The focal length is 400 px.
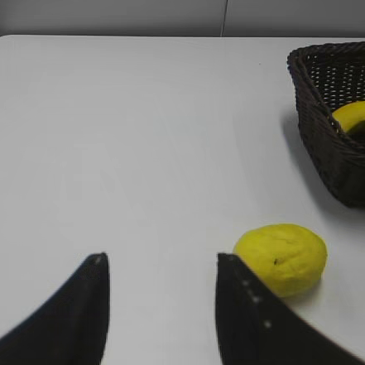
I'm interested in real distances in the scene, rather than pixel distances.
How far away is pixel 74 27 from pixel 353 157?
0.566m

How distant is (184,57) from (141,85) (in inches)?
4.18

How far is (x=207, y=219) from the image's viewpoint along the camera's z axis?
45.4 cm

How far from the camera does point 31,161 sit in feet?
1.681

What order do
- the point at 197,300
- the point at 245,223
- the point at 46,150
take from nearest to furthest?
the point at 197,300, the point at 245,223, the point at 46,150

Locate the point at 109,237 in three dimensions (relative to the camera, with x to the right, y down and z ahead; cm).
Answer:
(-7.9, 5.9, 43.4)

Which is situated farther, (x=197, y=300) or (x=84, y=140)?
(x=84, y=140)

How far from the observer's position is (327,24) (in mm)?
758

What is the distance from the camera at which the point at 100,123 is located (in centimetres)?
56.5

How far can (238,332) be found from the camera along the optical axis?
0.308 feet

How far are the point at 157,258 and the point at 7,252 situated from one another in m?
0.157

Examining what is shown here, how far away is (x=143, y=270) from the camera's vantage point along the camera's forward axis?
408 mm

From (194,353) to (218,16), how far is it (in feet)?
1.941

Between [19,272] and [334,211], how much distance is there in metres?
0.344

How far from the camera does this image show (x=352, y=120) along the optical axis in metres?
0.515

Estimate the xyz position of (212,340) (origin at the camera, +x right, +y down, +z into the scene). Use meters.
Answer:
(0.026, 0.139, 0.363)

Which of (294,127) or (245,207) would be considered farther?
(294,127)

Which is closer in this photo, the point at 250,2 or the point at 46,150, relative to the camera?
the point at 46,150

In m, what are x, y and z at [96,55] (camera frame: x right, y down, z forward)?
(-0.148, -0.218, 0.690)

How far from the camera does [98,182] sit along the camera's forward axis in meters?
0.489

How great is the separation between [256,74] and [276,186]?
0.795ft

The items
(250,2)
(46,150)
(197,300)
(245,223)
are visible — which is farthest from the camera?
(250,2)

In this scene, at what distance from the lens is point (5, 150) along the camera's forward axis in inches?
20.61
